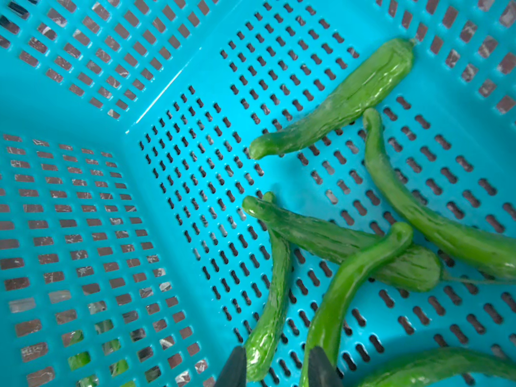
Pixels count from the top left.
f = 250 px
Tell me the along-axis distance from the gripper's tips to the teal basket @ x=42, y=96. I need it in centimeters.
12.7 centimetres
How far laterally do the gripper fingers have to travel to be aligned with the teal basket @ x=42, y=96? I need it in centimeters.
left 16.4 centimetres
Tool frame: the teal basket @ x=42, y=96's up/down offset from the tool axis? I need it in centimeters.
up 8.1 centimetres
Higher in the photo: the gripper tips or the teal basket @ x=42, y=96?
the teal basket @ x=42, y=96
